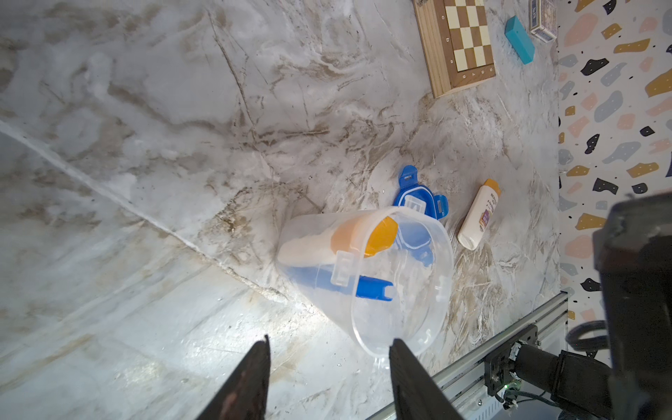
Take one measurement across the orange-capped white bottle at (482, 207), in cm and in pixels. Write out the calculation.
Physical size ≈ 12.6 cm
Edges: (464, 247), (494, 181)
Size in the image = √((494 - 464)² + (247 - 181)²) = 72 px
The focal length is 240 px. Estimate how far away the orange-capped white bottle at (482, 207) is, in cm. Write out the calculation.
Distance = focal length · physical size / size in the image = 240 · 12.6 / 72 = 42.0 cm
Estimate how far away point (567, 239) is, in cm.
62.0
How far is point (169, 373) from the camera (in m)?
0.191
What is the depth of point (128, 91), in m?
0.176
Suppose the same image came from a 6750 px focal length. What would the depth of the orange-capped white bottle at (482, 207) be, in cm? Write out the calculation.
Distance = focal length · physical size / size in the image = 6750 · 12.6 / 72 = 1181.2 cm
